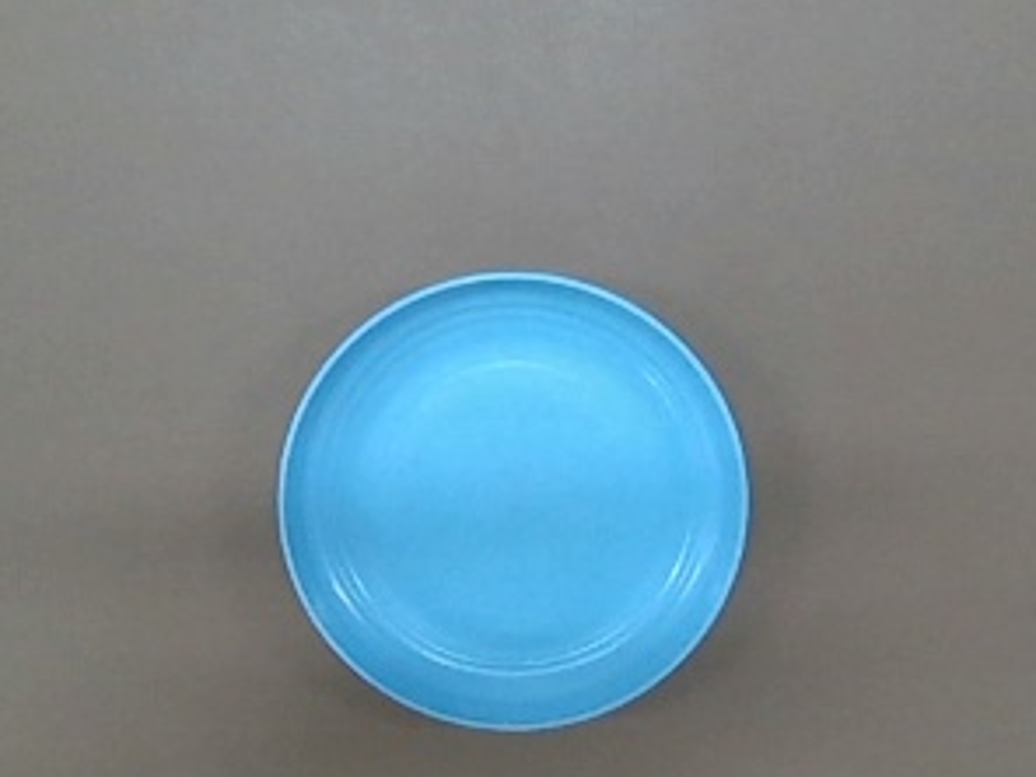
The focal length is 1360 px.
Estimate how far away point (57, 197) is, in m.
0.57
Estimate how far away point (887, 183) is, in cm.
57.5
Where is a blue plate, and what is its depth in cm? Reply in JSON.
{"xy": [512, 498], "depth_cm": 59.0}
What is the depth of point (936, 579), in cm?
60.7
